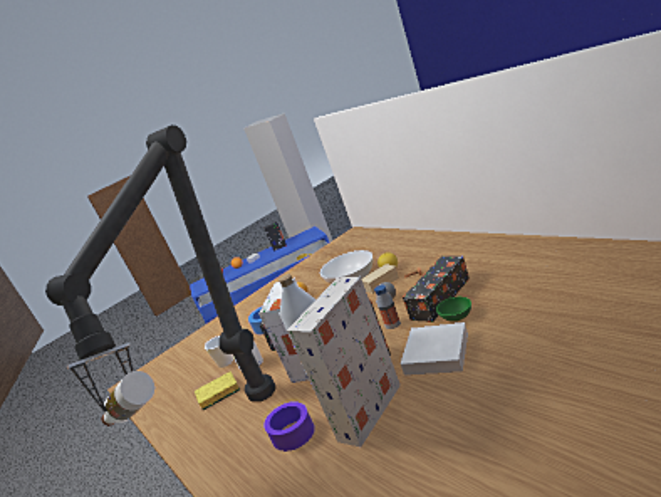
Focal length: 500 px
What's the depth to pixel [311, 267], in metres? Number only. 1.94
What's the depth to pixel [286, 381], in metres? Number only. 1.28
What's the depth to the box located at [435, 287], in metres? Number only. 1.32
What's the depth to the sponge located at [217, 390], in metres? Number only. 1.30
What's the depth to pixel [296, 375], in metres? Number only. 1.25
